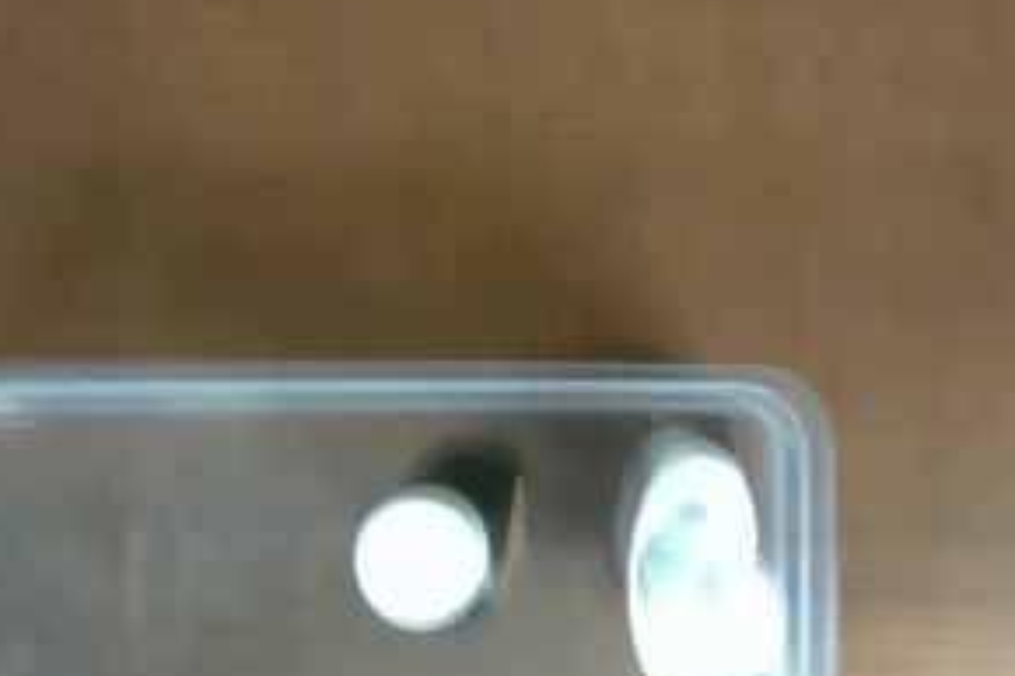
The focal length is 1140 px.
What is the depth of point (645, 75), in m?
0.391
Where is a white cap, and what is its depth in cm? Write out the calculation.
Pixel: (421, 541)
Edges: (423, 488), (423, 628)
Size in the image = 628 − 488 = 140 px
True size ≈ 3.5 cm
Distance = focal length × true size / size in the image = 1140 × 3.5 / 140 = 28.5 cm
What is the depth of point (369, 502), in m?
0.392
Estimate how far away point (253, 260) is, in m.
0.390
